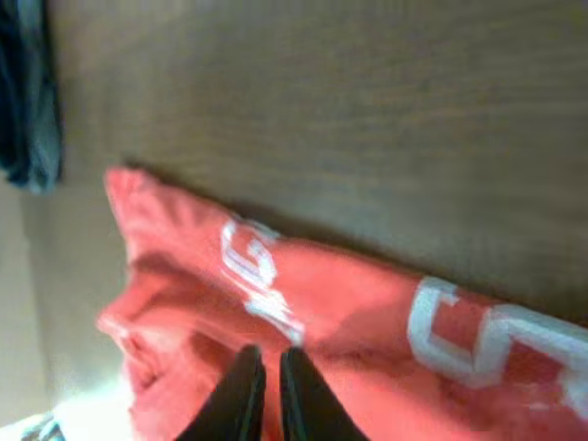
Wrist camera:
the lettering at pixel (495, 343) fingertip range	6.7 centimetres.
